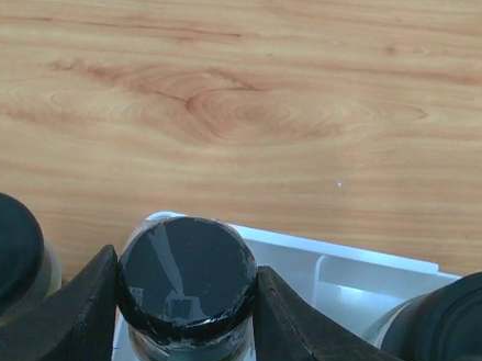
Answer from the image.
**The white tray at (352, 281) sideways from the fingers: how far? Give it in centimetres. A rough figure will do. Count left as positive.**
-8

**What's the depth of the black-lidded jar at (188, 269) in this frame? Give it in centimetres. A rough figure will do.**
13

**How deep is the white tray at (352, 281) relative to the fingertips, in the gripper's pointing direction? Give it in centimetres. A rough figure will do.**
5

